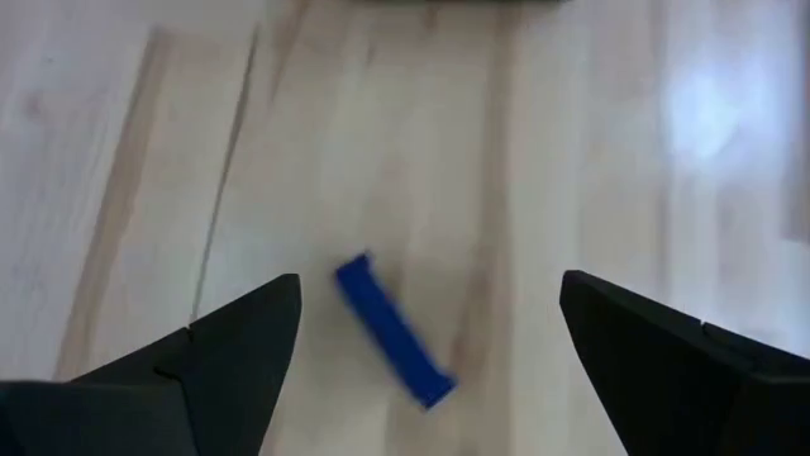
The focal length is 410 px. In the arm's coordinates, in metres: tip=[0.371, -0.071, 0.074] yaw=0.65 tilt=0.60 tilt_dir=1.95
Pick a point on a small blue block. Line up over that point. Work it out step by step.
Small blue block: pixel (394, 332)
Going straight down, the gripper lands at: (398, 306)
Offset right in the picture ≈ -0.002 m
Offset up in the picture ≈ -0.011 m
Picture right, in the arm's axes = (cos(yaw), sin(yaw)) = (cos(0.65), sin(0.65)) = (0.796, 0.605)
Picture up, in the arm's axes = (-sin(yaw), cos(yaw)) = (-0.605, 0.796)
Move = offset right × picture right + offset up × picture up = -0.002 × (0.796, 0.605) + (-0.011) × (-0.605, 0.796) = (0.005, -0.010) m
Goal = tip + move = (0.371, -0.071) + (0.005, -0.010) = (0.376, -0.081) m
Length of the move = √(0.005² + (-0.010)²) = 0.011 m
Lined up to begin with (within 0.02 m)? 0.011 < 0.02, so yes
